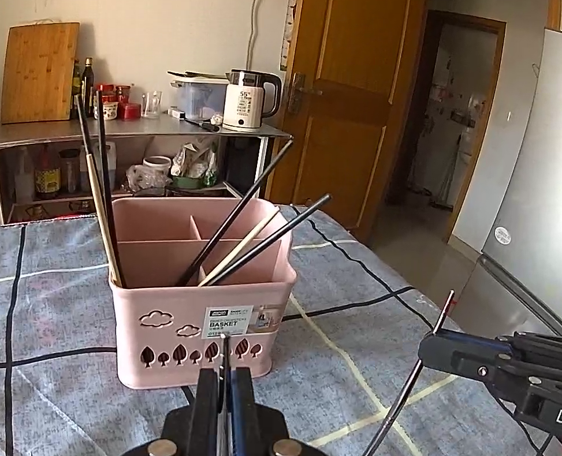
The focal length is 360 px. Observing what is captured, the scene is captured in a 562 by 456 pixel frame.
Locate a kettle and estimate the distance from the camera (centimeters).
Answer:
[250,100], 124.4 centimeters

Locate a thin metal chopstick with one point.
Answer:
(223, 345)

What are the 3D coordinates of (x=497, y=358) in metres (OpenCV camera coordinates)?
(0.110, 0.057, 0.144)

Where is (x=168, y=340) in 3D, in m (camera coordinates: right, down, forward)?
(-0.087, 0.087, 0.259)

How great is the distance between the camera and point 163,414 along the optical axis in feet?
0.80

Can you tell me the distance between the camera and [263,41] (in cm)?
161.0

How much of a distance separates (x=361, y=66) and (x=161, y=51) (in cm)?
90.6

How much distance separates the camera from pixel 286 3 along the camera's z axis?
5.157 feet

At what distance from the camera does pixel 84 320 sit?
31.5cm

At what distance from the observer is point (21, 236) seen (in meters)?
0.42

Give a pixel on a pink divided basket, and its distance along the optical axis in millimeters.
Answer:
(203, 317), 260 millimeters

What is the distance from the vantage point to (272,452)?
0.07m

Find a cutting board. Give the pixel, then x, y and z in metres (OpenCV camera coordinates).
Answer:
[39, 71], at (-0.913, -0.682, 1.087)

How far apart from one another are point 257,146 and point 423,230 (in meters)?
2.10

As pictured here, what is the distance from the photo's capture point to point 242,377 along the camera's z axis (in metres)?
0.10

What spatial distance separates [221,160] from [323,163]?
484mm

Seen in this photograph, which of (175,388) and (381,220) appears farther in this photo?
(381,220)

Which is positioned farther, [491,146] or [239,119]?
[491,146]

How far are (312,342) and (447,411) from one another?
0.563 ft

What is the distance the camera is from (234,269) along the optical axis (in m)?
0.24

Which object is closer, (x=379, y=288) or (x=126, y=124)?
(x=379, y=288)

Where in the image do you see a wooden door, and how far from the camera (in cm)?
[349,62], 150.1 cm
